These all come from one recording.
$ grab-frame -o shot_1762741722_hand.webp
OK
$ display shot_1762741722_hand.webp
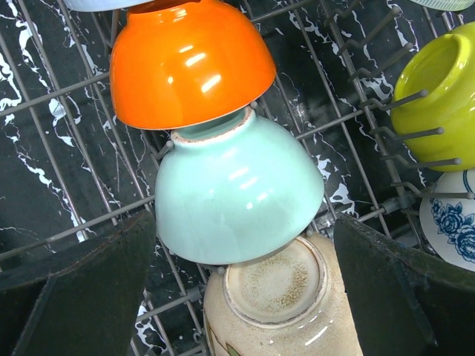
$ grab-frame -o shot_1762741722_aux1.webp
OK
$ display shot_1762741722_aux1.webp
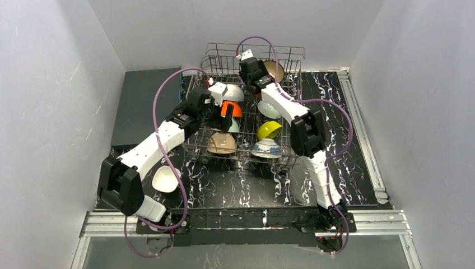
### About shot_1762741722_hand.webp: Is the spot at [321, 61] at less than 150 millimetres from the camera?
No

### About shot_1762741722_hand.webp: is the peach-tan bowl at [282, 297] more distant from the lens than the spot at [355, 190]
No

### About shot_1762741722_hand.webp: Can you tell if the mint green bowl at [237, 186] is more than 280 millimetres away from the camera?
No

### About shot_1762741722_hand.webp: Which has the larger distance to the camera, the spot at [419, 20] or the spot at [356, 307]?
The spot at [419, 20]

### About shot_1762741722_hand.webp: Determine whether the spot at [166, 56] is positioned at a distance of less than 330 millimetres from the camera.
Yes

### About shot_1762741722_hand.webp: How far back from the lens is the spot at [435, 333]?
67 millimetres

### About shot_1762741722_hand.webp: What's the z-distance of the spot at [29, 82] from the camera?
295 millimetres

